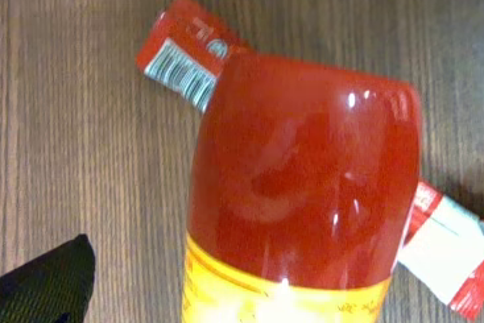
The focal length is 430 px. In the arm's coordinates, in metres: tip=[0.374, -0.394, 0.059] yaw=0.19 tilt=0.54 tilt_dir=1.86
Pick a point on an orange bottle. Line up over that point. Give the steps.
Orange bottle: at (307, 153)
Where the gripper would land: (309, 218)
Gap right in the picture ≈ 0.003 m
Gap up in the picture ≈ 0.024 m
Picture right, in the arm's axes = (cos(yaw), sin(yaw)) = (cos(0.19), sin(0.19)) = (0.982, 0.189)
Picture up, in the arm's axes = (-sin(yaw), cos(yaw)) = (-0.189, 0.982)
Move = gap right × picture right + gap up × picture up = 0.003 × (0.982, 0.189) + 0.024 × (-0.189, 0.982) = (-0.002, 0.024) m
Goal = tip + move = (0.374, -0.394) + (-0.002, 0.024) = (0.372, -0.370) m
Length of the move = √((-0.002)² + 0.024²) = 0.024 m
Lined up before moving (within 0.02 m)? 0.024 ≥ 0.02, so no
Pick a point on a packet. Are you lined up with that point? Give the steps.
Packet: at (451, 251)
Where the gripper would land: (309, 218)
Gap right in the picture ≈ 0.048 m
Gap up in the picture ≈ -0.008 m
Picture right, in the arm's axes = (cos(yaw), sin(yaw)) = (cos(0.19), sin(0.19)) = (0.982, 0.189)
Picture up, in the arm's axes = (-sin(yaw), cos(yaw)) = (-0.189, 0.982)
Move = gap right × picture right + gap up × picture up = 0.048 × (0.982, 0.189) + (-0.008) × (-0.189, 0.982) = (0.049, 0.001) m
Goal = tip + move = (0.374, -0.394) + (0.049, 0.001) = (0.423, -0.393) m
Length of the move = √(0.049² + 0.001²) = 0.049 m
Lined up (within 0.02 m)? 0.049 ≥ 0.02, so no
